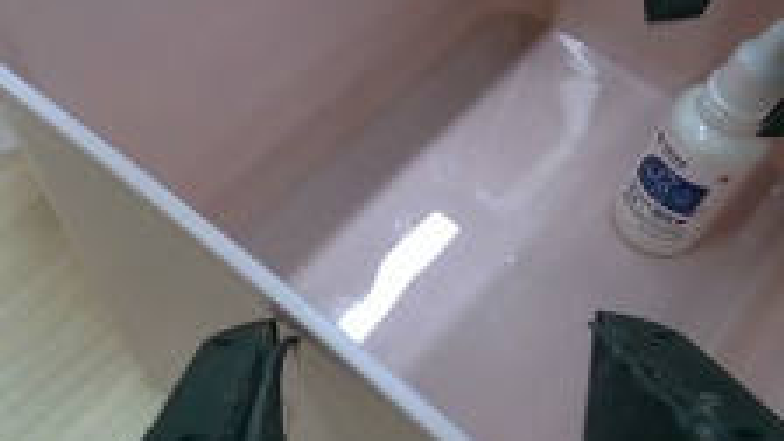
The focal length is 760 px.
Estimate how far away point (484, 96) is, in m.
0.283
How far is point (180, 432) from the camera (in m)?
0.072
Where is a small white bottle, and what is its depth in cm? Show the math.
Pixel: (705, 155)
Edges: (674, 102), (755, 163)
Size in pixels = √((755 − 674)² + (163 − 102)²) = 101 px
Actual size ≈ 2.8 cm
Distance = focal length × actual size ÷ size in pixels = 760 × 2.8 ÷ 101 = 21.1 cm
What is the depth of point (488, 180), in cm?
26.5
